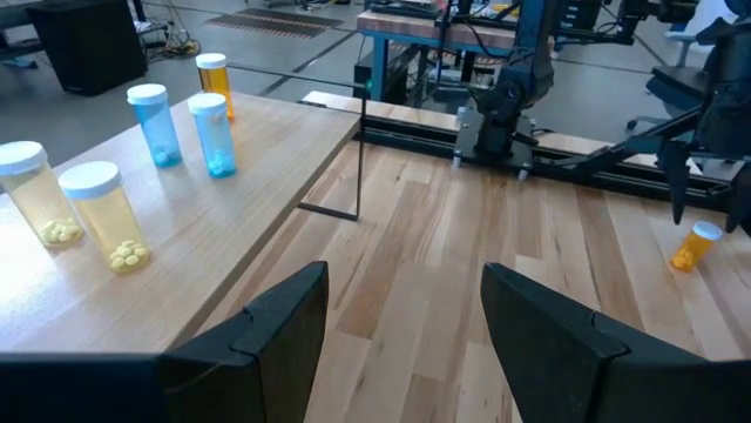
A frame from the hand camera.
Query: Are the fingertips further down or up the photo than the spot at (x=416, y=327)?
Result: up
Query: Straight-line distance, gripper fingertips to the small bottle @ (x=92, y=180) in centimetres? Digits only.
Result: 18
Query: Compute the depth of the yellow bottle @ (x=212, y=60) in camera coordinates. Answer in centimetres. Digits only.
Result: 35
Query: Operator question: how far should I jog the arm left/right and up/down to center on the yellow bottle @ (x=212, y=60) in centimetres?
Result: left by 16, up by 7
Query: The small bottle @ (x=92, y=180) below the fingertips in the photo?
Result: no
